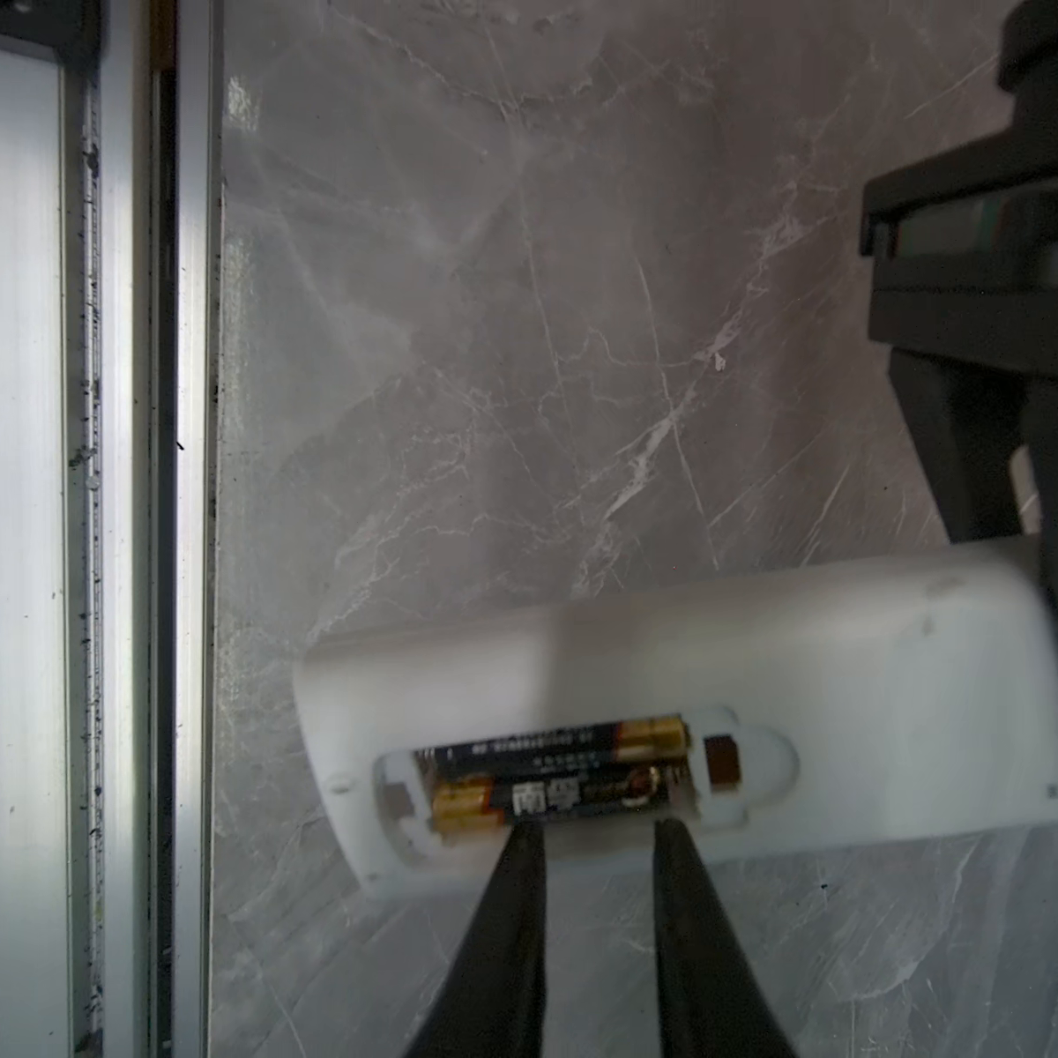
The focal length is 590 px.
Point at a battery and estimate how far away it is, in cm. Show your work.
Position in the image: (562, 751)
Opposite edges: (428, 766), (688, 736)
Size in the image = sqrt((688 - 428)^2 + (766 - 736)^2) = 262 px
Physical size ≈ 4.4 cm
Distance from the camera = focal length * physical size / size in the image = 590 * 4.4 / 262 = 9.9 cm
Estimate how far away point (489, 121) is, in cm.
22.7
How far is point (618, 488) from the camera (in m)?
0.262
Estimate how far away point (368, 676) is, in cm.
9.6
